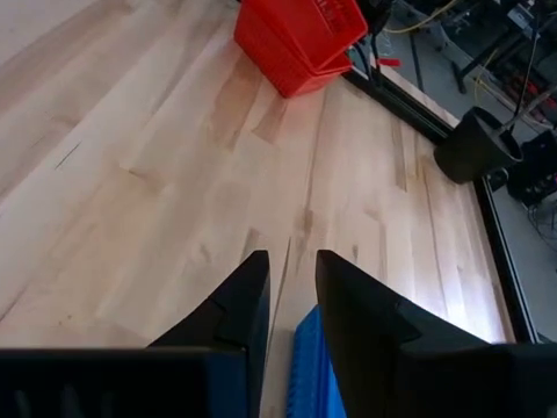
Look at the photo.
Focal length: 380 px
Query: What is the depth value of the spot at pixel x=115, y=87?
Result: Roughly 367 mm.
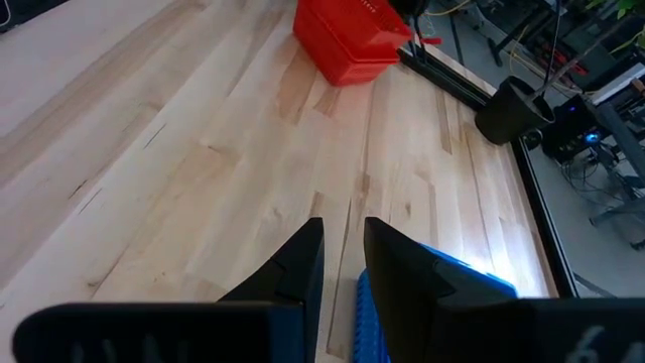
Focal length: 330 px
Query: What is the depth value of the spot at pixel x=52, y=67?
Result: Roughly 295 mm.
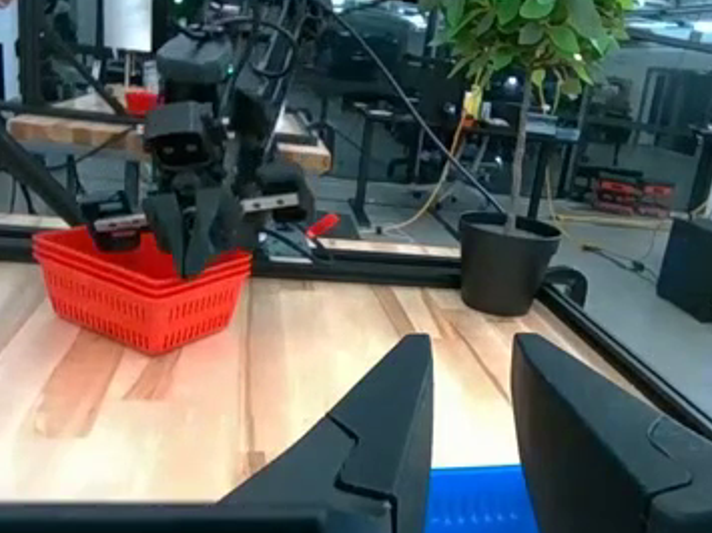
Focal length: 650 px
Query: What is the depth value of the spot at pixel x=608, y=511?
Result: Roughly 69 mm.
